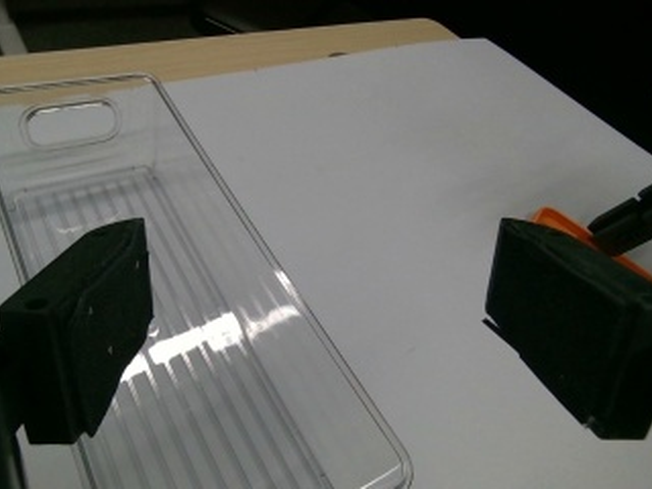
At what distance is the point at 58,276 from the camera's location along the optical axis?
0.239 feet

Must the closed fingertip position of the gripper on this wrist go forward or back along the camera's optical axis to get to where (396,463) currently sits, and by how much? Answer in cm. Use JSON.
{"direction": "forward", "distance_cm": 6.2}

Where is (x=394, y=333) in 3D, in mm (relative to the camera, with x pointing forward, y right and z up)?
(285, 43, -56)

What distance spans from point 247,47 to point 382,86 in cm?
15.6

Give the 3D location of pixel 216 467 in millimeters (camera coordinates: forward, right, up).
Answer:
(205, -52, -105)

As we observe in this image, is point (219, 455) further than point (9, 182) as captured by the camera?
No

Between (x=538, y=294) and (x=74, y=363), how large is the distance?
0.085 metres

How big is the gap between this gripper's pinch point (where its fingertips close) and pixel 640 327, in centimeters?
6.3

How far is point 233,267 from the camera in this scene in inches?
10.97

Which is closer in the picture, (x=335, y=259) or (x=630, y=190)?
(x=335, y=259)

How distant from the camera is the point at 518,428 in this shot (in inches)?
10.57

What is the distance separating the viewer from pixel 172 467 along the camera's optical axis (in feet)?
0.652

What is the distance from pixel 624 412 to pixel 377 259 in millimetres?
245

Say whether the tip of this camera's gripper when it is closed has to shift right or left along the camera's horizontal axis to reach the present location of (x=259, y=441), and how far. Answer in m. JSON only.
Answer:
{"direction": "left", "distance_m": 0.035}

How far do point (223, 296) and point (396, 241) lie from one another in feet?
0.460

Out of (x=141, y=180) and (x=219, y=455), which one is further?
(x=141, y=180)

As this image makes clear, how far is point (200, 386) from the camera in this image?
0.741 feet

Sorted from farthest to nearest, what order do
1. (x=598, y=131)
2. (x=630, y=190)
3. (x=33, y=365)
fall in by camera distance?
(x=598, y=131)
(x=630, y=190)
(x=33, y=365)

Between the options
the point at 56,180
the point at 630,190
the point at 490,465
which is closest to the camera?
the point at 490,465

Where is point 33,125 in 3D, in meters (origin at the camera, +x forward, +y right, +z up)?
(0.300, -0.209, 0.086)

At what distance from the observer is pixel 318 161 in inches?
14.52

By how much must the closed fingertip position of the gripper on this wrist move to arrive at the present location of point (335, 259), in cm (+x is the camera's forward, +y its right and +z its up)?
(19.6, 0.4, -0.9)

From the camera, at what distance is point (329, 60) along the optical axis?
481 mm

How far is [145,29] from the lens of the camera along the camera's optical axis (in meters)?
1.547

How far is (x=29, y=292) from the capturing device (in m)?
0.068

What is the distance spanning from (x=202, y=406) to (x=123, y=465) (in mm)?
44
